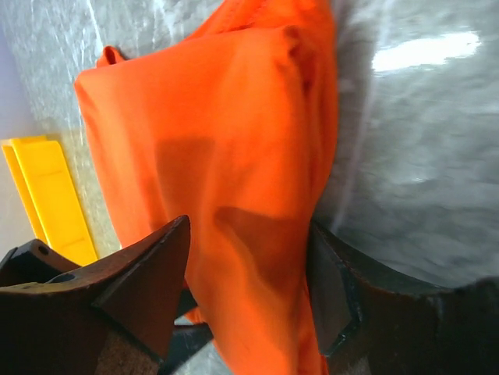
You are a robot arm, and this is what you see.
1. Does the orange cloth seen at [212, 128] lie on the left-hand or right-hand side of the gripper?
left
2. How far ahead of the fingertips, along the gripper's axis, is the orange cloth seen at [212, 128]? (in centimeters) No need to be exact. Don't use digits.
three centimetres
